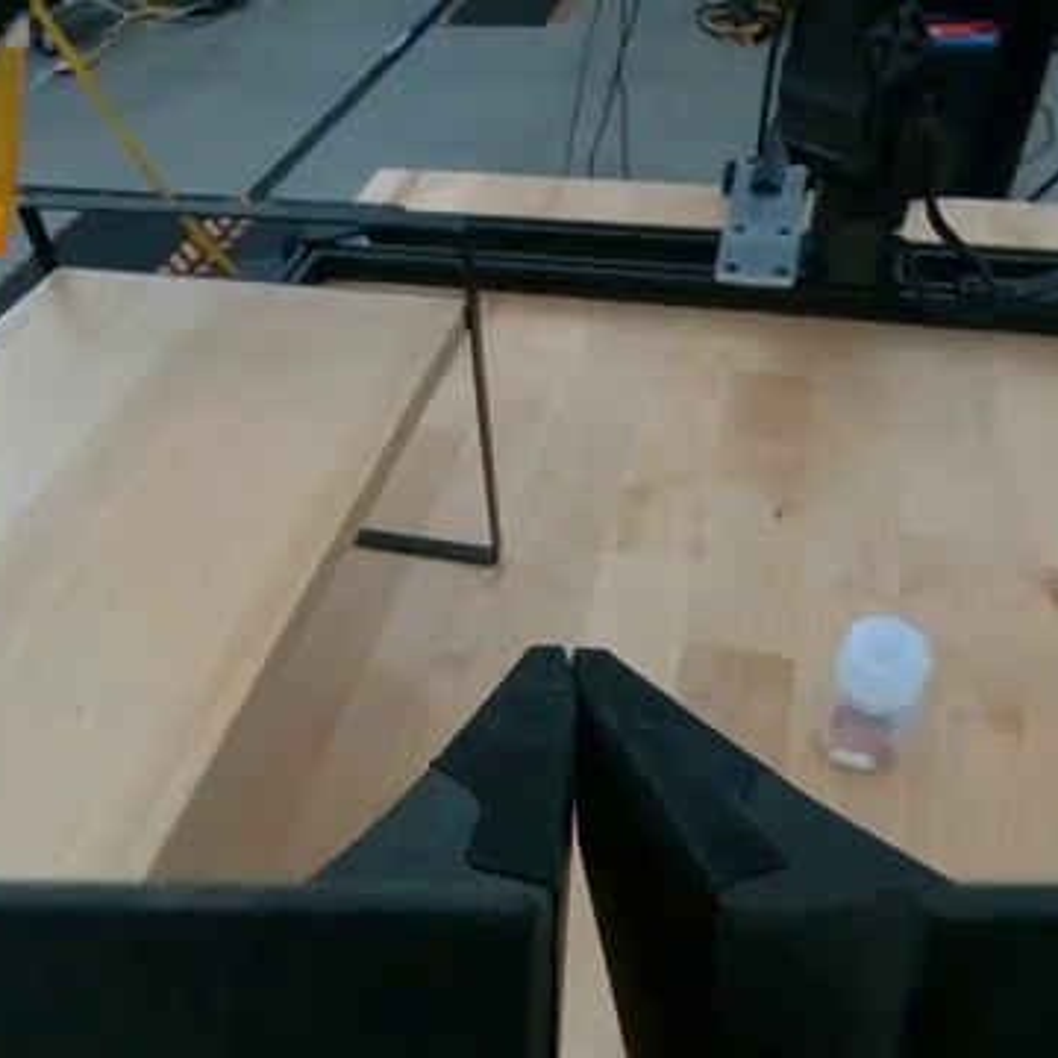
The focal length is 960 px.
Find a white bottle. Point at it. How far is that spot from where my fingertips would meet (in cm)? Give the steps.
Where the fingertips would meet: at (572, 704), depth ~ 11.0 cm
White bottle: at (883, 659), depth ~ 34.8 cm
Ahead = object depth - fingertip depth = 34.8 - 11.0 = 23.8 cm
Right of the fingertips ~ 13.6 cm
Down from the fingertips ~ 2.6 cm
Distance = sqrt(ahead**2 + right**2 + down**2) = sqrt(23.8**2 + 13.6**2 + 2.6**2) = 27.5 cm
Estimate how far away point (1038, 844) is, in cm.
34.9
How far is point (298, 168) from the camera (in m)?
2.800
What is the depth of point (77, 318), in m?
0.395
